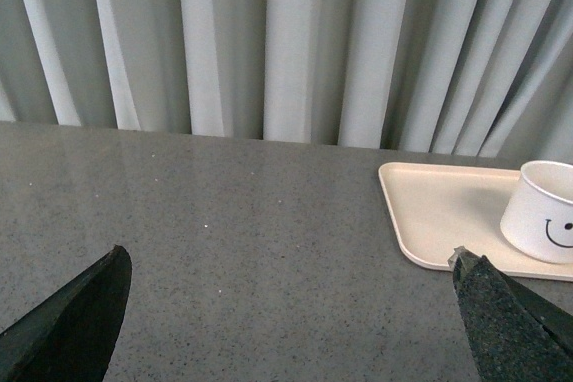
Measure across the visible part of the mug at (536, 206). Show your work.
True size ≈ 11.2 cm
Endpoints: (536, 161), (536, 258)
Size in pixels = 258 − 161 = 97 px
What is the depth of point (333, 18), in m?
0.60
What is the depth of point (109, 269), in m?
0.09
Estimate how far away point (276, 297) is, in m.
0.40
